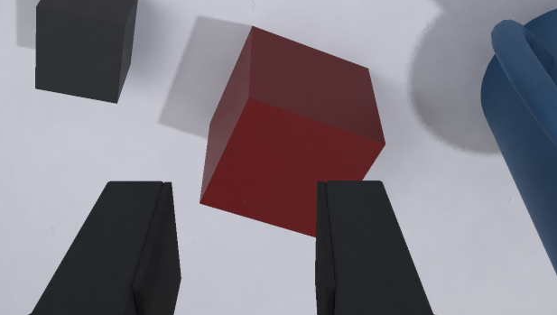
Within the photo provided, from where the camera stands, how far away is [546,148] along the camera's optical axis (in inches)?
8.51

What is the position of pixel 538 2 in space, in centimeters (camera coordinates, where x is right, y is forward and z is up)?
(10.1, 25.1, 6.0)

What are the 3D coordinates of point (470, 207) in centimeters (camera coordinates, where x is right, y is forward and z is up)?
(9.3, 31.8, -2.4)

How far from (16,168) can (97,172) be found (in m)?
0.04

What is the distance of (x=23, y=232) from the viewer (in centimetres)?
32.7

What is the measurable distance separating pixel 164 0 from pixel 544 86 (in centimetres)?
14.2

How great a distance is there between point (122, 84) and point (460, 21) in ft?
0.44

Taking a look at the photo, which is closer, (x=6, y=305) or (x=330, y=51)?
(x=330, y=51)

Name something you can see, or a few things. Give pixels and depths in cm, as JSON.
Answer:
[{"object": "mug", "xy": [556, 198], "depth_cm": 20.5}, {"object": "block", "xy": [288, 132], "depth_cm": 22.5}]

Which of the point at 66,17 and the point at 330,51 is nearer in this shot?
the point at 66,17

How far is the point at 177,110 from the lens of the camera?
0.28 meters

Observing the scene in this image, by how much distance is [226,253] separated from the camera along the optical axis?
337 millimetres

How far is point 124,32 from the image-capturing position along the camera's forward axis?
0.740 feet

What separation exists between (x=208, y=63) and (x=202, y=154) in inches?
1.89

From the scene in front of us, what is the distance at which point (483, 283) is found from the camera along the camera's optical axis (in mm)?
354

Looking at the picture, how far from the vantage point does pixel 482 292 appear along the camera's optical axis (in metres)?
0.36

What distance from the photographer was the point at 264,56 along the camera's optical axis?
241mm

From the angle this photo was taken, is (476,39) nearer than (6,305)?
Yes
